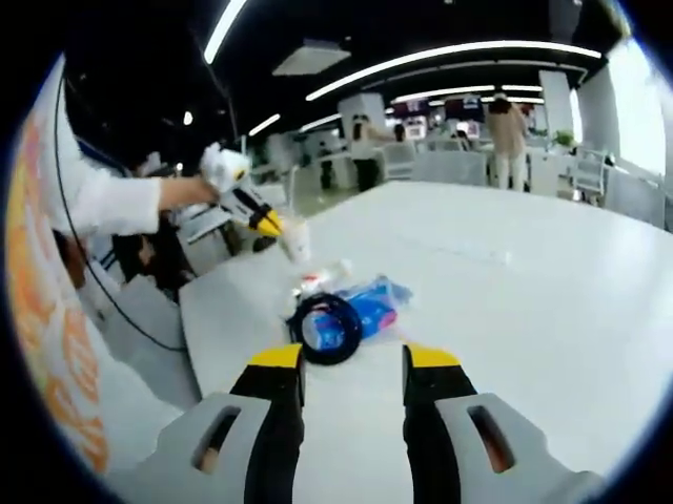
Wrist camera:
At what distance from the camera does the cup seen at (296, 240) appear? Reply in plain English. Maybe 0.404 m.
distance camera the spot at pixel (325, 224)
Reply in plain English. 0.820 m from the camera.
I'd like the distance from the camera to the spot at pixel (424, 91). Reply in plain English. That's 4.101 m.
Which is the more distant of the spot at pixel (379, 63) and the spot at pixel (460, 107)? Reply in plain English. That would be the spot at pixel (379, 63).
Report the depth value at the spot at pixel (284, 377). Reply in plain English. Close to 0.071 m.
